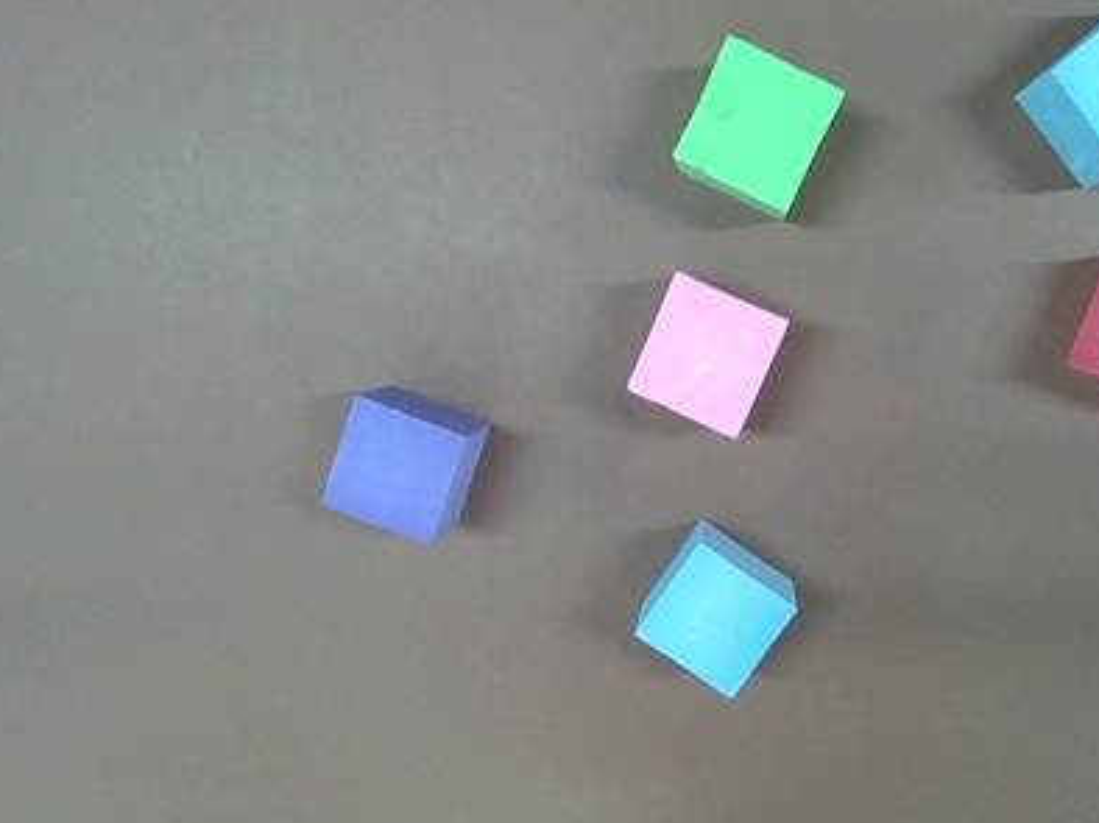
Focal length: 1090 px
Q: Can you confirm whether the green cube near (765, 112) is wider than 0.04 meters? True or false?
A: true
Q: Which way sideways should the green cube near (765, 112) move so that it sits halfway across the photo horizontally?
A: left
